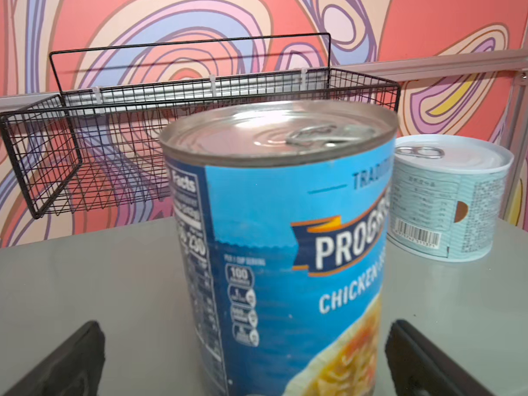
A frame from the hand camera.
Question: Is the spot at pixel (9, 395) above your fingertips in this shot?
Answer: no

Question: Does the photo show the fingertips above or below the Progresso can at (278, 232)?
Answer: below

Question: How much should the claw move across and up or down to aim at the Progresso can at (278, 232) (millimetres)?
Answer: right by 10 mm, up by 37 mm

